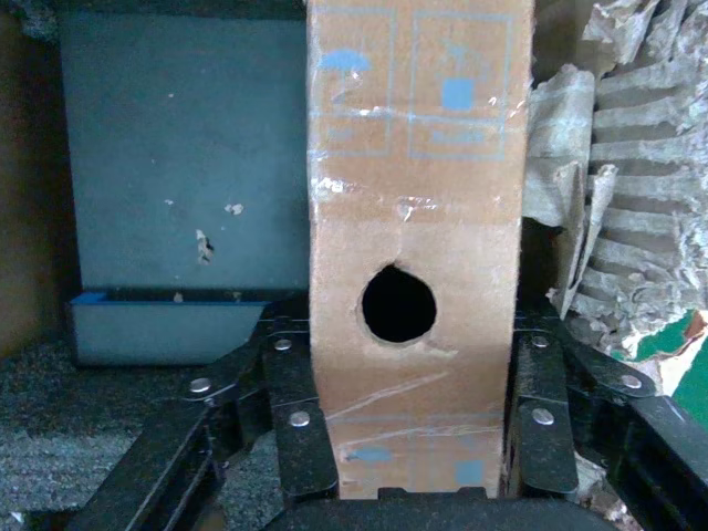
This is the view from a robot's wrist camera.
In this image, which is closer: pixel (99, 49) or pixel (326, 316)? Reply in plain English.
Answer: I'd say pixel (326, 316).
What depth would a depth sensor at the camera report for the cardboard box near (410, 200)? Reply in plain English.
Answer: Around 106 mm.
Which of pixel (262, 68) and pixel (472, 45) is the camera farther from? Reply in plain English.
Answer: That would be pixel (262, 68).
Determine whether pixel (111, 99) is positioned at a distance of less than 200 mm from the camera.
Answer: No
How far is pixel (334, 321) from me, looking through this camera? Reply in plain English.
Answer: Looks like 113 mm.
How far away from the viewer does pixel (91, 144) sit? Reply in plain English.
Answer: Depth: 288 mm.
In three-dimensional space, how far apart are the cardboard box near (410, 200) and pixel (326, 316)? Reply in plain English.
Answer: Best guess: 33 mm.
